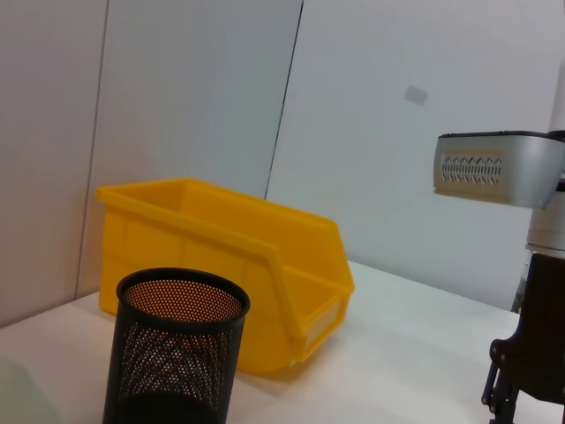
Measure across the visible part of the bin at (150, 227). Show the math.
Real size ≈ 23.5 cm
Edge pixels: (103, 239), (344, 313)
Size in the image = √((344 − 103)² + (313 − 239)²) = 252 px
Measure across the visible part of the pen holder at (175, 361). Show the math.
Real size ≈ 7.4 cm
Edge pixels: (113, 343), (237, 356)
Size in the image = √((237 − 113)² + (356 − 343)²) = 125 px
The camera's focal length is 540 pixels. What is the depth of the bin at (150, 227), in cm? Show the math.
Depth = focal length × real size ÷ size in the image = 540 × 23.5 ÷ 252 = 50.4 cm
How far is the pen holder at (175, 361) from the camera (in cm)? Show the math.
Depth = focal length × real size ÷ size in the image = 540 × 7.4 ÷ 125 = 32.0 cm
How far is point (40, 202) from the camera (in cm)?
45.7
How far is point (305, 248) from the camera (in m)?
0.543
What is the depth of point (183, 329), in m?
0.298
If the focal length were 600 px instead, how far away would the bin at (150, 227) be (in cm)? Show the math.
Depth = focal length × real size ÷ size in the image = 600 × 23.5 ÷ 252 = 56.0 cm
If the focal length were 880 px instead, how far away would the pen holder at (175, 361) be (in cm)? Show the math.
Depth = focal length × real size ÷ size in the image = 880 × 7.4 ÷ 125 = 52.1 cm
